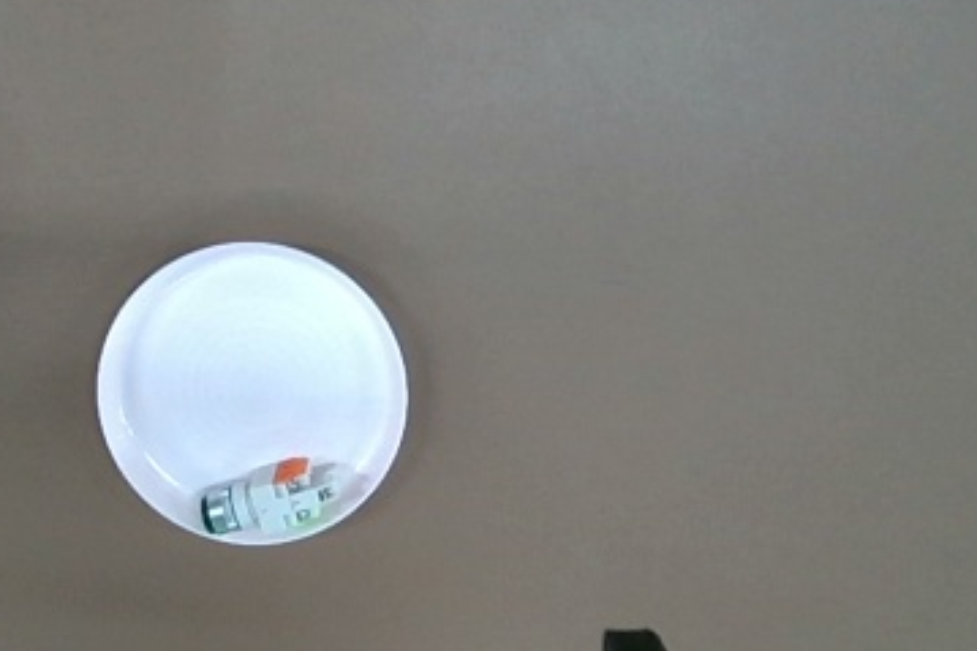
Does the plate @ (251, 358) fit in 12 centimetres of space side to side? No.
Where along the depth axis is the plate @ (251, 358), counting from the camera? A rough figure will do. It's 0.64 metres away.
